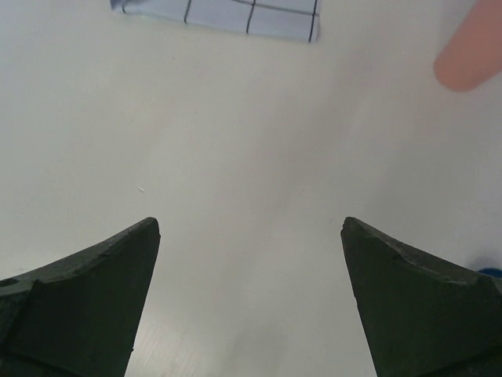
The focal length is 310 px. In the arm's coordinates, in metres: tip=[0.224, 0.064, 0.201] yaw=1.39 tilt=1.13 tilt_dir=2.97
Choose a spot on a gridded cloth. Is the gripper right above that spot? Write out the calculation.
Gridded cloth: pixel (286, 19)
Where the gripper would land: (255, 244)
Offset right in the image ≈ 0.044 m
Offset up in the image ≈ 0.299 m
Image right, in the arm's axes = (cos(yaw), sin(yaw)) = (cos(1.39), sin(1.39)) = (0.180, 0.984)
Image up, in the arm's axes = (-sin(yaw), cos(yaw)) = (-0.984, 0.180)
Move = offset right · image right + offset up · image up = 0.044 · (0.180, 0.984) + 0.299 · (-0.984, 0.180) = (-0.286, 0.097) m
Target = tip + move = (0.224, 0.064) + (-0.286, 0.097) = (-0.062, 0.161) m
Length of the move = √((-0.286)² + 0.097²) = 0.302 m
Lined up (within 0.02 m)? 0.302 ≥ 0.02, so no
